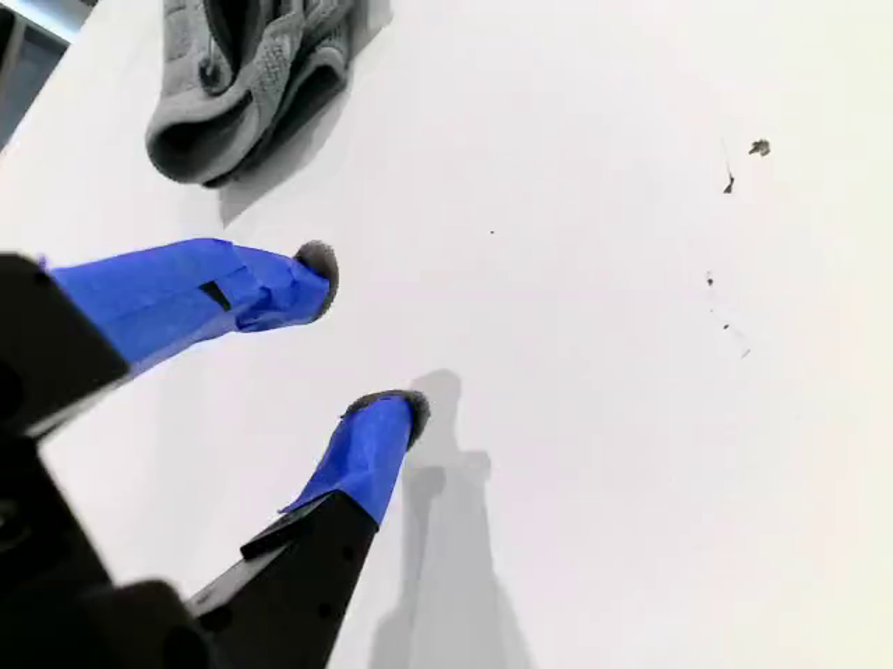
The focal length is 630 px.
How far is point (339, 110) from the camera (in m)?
0.216
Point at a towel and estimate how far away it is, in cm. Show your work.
Location: (253, 66)
Edge pixels: (162, 93), (338, 93)
Span in the image = 338 - 162 = 176 px
Actual span ≈ 6.3 cm
Depth = focal length * actual span / span in the image = 630 * 6.3 / 176 = 22.6 cm
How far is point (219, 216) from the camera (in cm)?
25.5
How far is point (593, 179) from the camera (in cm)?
13.9
